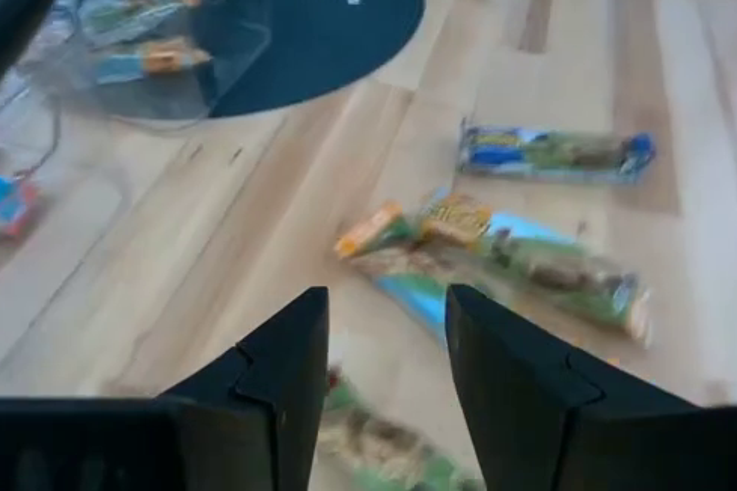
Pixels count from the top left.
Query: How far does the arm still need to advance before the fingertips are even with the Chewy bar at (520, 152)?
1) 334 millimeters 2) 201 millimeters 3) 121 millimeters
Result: 2
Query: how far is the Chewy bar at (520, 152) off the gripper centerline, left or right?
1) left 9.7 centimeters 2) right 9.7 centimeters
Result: 2
